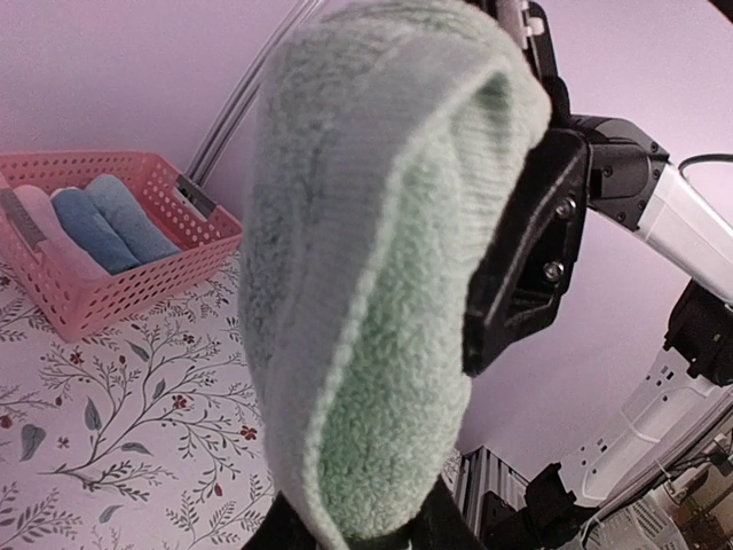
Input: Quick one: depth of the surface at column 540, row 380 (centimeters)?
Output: 58.5 cm.
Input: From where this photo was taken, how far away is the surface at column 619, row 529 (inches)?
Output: 20.7 in.
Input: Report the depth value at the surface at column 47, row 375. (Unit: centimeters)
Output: 24.3 cm.
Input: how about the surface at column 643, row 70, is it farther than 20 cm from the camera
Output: Yes.
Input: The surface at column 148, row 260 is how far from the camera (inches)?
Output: 14.9 in.
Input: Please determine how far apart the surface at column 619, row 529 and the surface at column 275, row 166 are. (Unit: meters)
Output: 0.863 m.
